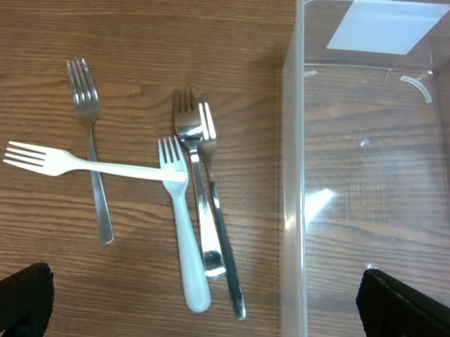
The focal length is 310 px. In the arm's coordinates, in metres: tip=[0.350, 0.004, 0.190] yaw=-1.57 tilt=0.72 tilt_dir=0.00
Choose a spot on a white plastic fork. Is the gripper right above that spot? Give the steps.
White plastic fork: pixel (50, 161)
Going straight down, the gripper lands at: (204, 260)
Error right in the image ≈ -0.152 m
Error up in the image ≈ 0.091 m
Image right, in the arm's axes = (cos(yaw), sin(yaw)) = (cos(-1.57), sin(-1.57)) = (0.001, -1.000)
Image up, in the arm's axes = (-sin(yaw), cos(yaw)) = (1.000, 0.001)
Move = error right × image right + error up × image up = -0.152 × (0.001, -1.000) + 0.091 × (1.000, 0.001) = (0.091, 0.152) m
Target = tip + move = (0.350, 0.004) + (0.091, 0.152) = (0.441, 0.156) m
Distance to move = √(0.091² + 0.152²) = 0.177 m
Lined up (within 0.02 m)? 0.177 ≥ 0.02, so no
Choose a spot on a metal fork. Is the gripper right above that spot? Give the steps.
Metal fork: pixel (188, 125)
Going straight down, the gripper lands at: (204, 260)
Error right in the image ≈ -0.017 m
Error up in the image ≈ 0.128 m
Image right, in the arm's axes = (cos(yaw), sin(yaw)) = (cos(-1.57), sin(-1.57)) = (0.001, -1.000)
Image up, in the arm's axes = (-sin(yaw), cos(yaw)) = (1.000, 0.001)
Move = error right × image right + error up × image up = -0.017 × (0.001, -1.000) + 0.128 × (1.000, 0.001) = (0.128, 0.017) m
Target = tip + move = (0.350, 0.004) + (0.128, 0.017) = (0.478, 0.021) m
Distance to move = √(0.128² + 0.017²) = 0.129 m
Lined up (within 0.02 m)? 0.129 ≥ 0.02, so no
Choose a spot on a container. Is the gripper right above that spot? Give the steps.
Container: pixel (398, 98)
Going straight down, the gripper lands at: (204, 260)
Error right in the image ≈ 0.201 m
Error up in the image ≈ 0.166 m
Image right, in the arm's axes = (cos(yaw), sin(yaw)) = (cos(-1.57), sin(-1.57)) = (0.001, -1.000)
Image up, in the arm's axes = (-sin(yaw), cos(yaw)) = (1.000, 0.001)
Move = error right × image right + error up × image up = 0.201 × (0.001, -1.000) + 0.166 × (1.000, 0.001) = (0.166, -0.201) m
Target = tip + move = (0.350, 0.004) + (0.166, -0.201) = (0.516, -0.197) m
Distance to move = √(0.166² + (-0.201)²) = 0.261 m
Lined up (within 0.02 m)? 0.261 ≥ 0.02, so no
